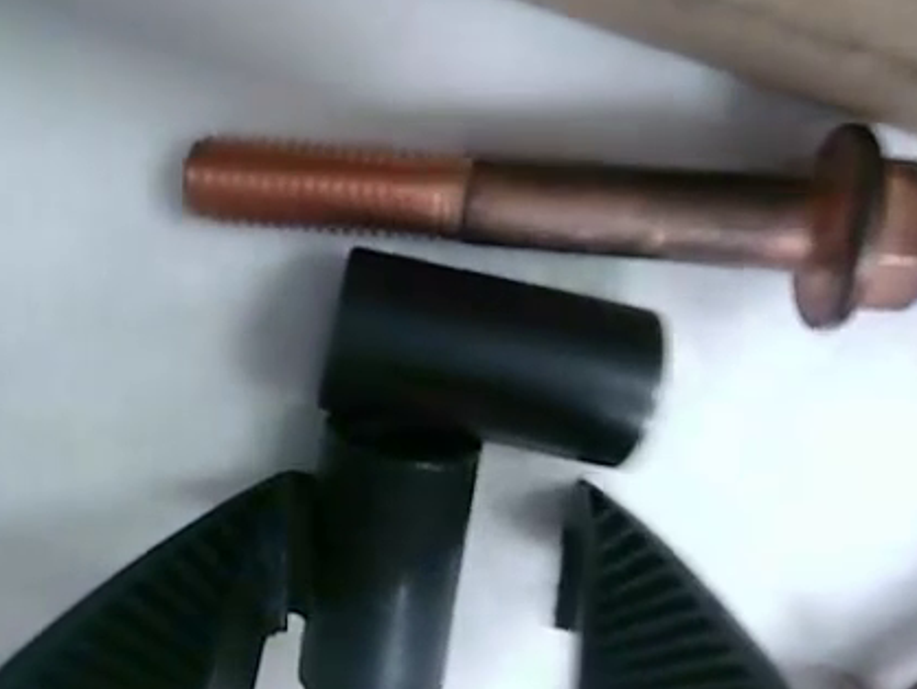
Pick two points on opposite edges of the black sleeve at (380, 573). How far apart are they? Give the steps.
Actual size ≈ 2.0 cm
Endpoints: (312, 565), (458, 583)
Size in the image = sqrt((458 - 312)^2 + (583 - 565)^2) = 147 px
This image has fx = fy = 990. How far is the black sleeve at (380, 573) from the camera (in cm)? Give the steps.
Distance = focal length * actual size / size in the image = 990 * 2.0 / 147 = 13.5 cm
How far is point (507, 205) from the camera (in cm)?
11.1
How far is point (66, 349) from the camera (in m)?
0.127
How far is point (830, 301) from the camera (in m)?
0.107
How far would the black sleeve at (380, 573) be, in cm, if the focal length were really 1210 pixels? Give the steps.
Distance = focal length * actual size / size in the image = 1210 * 2.0 / 147 = 16.5 cm
